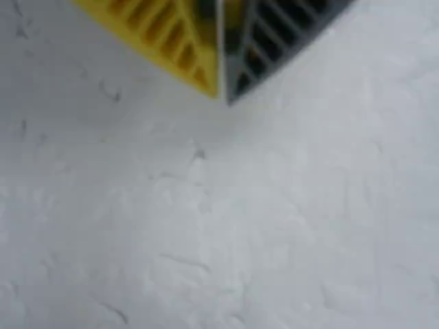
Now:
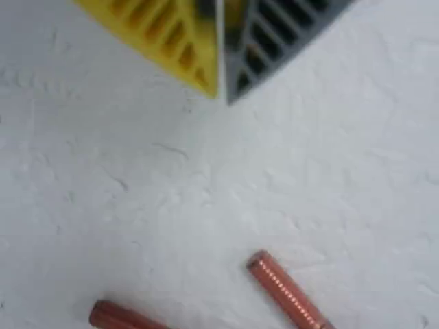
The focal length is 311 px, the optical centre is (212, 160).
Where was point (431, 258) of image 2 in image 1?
out of view
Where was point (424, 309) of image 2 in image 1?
out of view
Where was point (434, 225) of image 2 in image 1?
out of view
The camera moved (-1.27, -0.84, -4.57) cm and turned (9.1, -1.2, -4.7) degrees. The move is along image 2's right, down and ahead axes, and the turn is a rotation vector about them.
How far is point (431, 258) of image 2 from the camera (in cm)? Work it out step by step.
Same point in image 1: out of view, so can't triangulate
Estimated depth ~ 16.7 cm
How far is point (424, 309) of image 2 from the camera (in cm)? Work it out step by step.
Same point in image 1: out of view, so can't triangulate
Estimated depth ~ 16.5 cm
